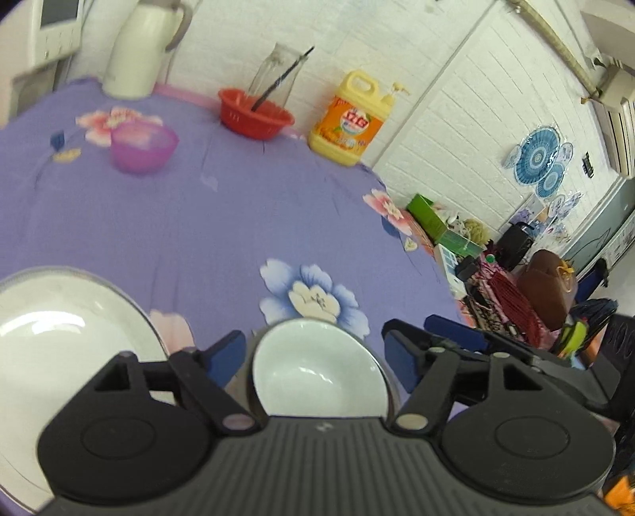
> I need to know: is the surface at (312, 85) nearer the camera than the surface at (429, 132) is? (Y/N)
Y
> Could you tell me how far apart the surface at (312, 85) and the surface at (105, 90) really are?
20.2 inches
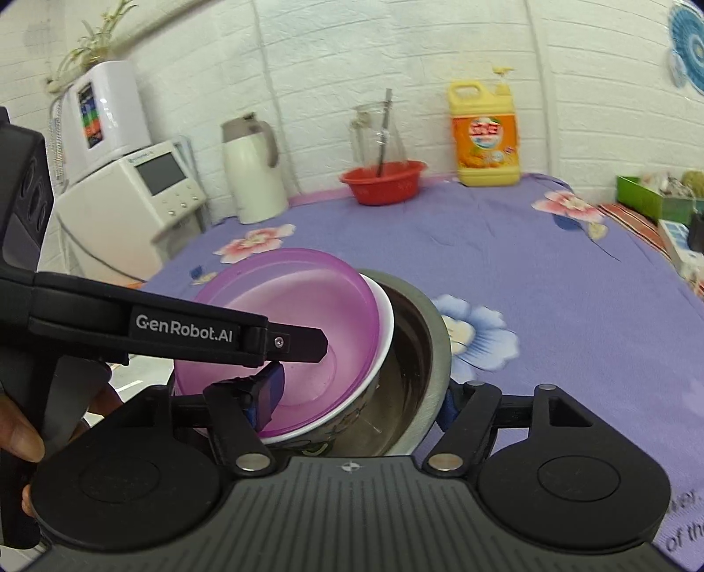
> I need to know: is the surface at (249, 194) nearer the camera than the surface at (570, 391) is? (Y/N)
N
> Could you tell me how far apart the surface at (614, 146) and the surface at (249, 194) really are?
37.9 inches
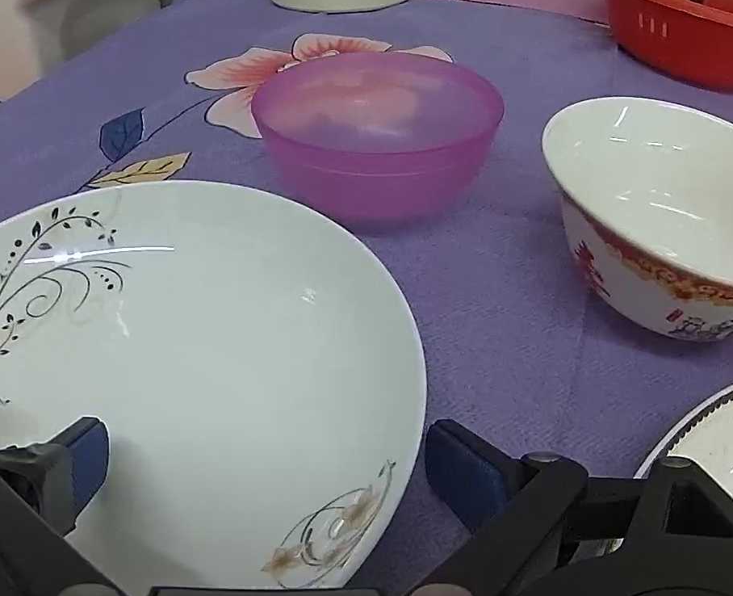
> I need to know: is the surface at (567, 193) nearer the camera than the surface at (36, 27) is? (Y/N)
Y
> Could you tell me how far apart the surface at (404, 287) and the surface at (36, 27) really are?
19.2 inches
